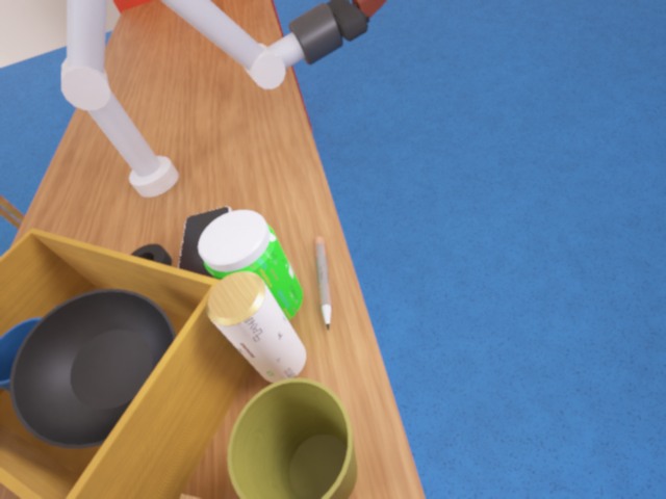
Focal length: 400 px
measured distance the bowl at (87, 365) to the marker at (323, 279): 25.6 cm
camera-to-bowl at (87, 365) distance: 38.9 cm
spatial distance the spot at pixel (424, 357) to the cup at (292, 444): 87.1 cm
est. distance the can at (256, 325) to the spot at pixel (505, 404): 93.9 cm
